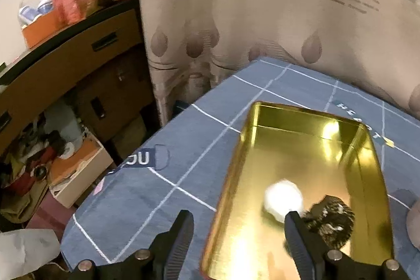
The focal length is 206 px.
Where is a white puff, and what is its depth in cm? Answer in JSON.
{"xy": [282, 200], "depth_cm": 19.8}
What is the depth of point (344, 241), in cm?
18.1
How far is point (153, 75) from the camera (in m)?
0.542
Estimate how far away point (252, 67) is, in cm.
43.3
